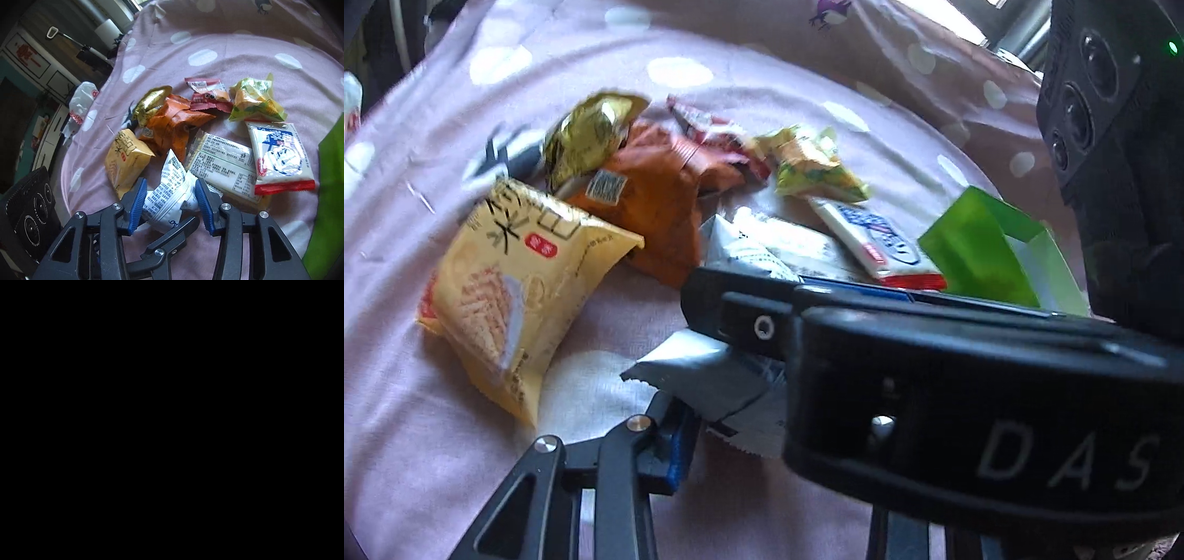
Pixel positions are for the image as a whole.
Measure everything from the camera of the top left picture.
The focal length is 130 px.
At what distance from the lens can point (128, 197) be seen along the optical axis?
3.55 inches

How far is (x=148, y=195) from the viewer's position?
0.11 m

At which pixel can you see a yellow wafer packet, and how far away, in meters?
(125, 165), 0.163 meters

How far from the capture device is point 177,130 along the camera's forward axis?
154 mm

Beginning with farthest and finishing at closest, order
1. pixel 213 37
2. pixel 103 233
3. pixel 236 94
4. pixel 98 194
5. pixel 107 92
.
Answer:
pixel 107 92, pixel 213 37, pixel 98 194, pixel 236 94, pixel 103 233

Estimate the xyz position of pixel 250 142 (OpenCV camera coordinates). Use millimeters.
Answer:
(98, -6, 143)

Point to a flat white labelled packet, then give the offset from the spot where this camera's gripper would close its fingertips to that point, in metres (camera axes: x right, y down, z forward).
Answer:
[226, 165], offset (0.057, -0.017, 0.001)

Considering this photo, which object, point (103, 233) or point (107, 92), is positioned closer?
point (103, 233)

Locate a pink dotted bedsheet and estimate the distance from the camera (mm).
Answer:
(215, 56), 233 mm

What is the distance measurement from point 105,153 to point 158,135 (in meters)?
0.14

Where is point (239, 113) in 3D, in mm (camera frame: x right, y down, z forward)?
(83, -41, 144)

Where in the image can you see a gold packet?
(150, 103)

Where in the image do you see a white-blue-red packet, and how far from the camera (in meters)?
[281,159], 0.094 meters

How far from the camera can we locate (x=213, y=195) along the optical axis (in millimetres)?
94

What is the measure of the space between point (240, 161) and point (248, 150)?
1.6 cm

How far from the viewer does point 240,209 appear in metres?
0.12

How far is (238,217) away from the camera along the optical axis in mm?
66

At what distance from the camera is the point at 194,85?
19.6 cm

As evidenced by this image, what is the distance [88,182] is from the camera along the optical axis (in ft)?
0.76

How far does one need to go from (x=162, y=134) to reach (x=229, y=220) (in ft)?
0.40

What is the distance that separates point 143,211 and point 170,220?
0.03 meters

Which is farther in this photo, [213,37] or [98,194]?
[213,37]

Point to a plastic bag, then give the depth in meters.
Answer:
(82,103), 0.608 meters
